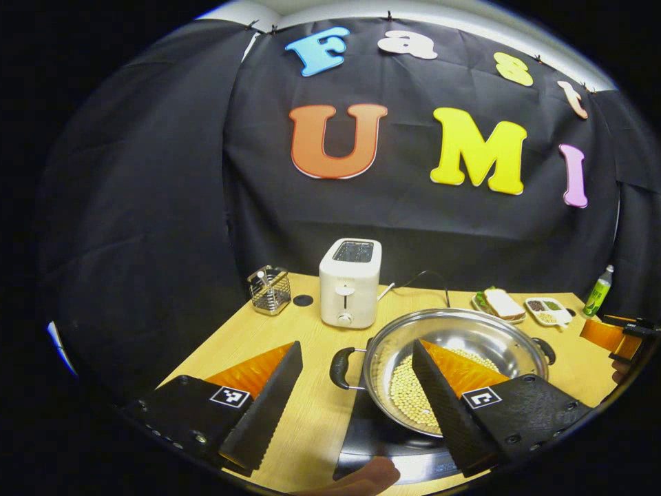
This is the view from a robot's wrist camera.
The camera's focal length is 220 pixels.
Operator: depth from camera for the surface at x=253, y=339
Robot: Around 398 millimeters.
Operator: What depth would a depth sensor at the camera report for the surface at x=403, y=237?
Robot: Around 646 millimeters.
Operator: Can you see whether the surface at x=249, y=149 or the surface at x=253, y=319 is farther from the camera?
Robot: The surface at x=249, y=149.
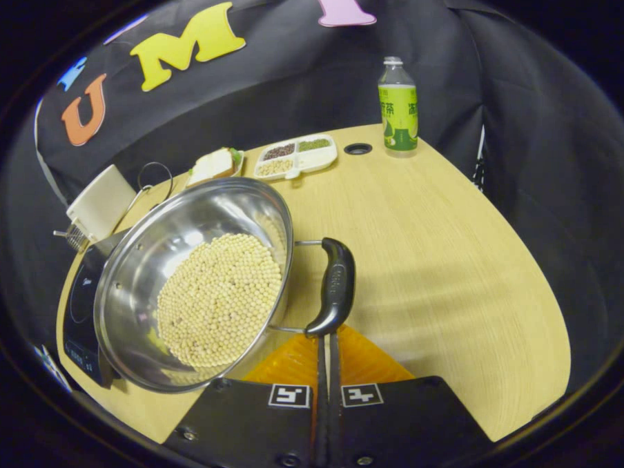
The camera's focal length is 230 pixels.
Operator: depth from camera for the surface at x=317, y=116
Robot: Around 588 millimeters.
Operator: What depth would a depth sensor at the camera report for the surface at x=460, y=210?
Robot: Around 232 millimeters.
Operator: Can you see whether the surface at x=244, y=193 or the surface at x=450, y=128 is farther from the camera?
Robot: The surface at x=450, y=128.
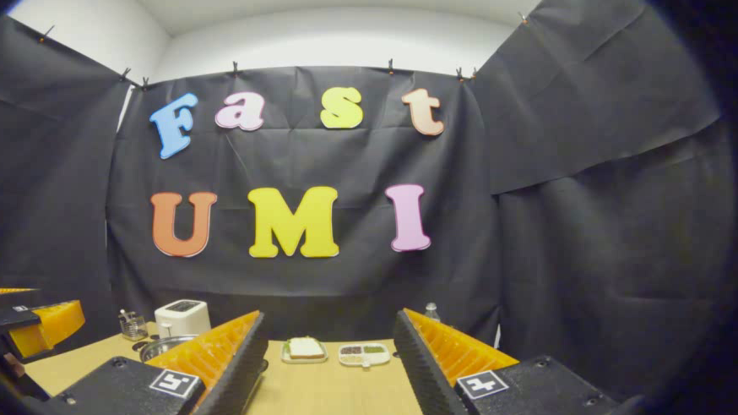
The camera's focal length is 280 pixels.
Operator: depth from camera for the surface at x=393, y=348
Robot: Around 802 millimeters.
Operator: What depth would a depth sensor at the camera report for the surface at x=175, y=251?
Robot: Around 902 millimeters.
